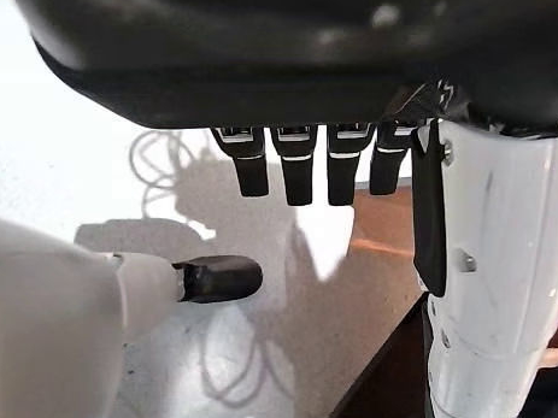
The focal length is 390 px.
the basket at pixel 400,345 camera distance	32 centimeters
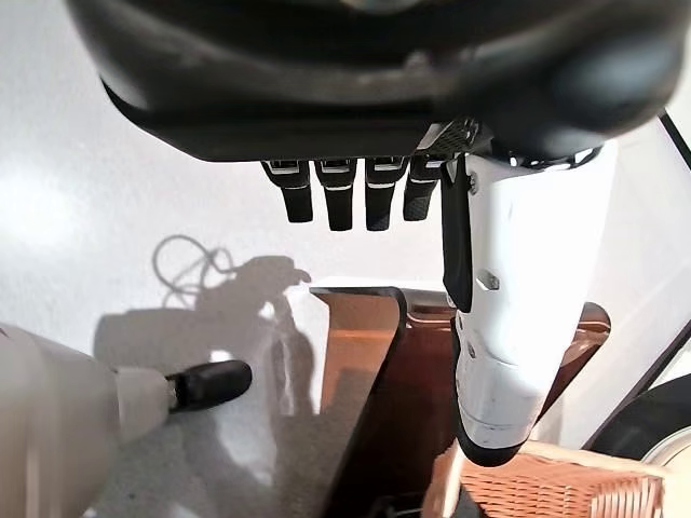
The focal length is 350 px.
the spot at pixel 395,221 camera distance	70 centimeters
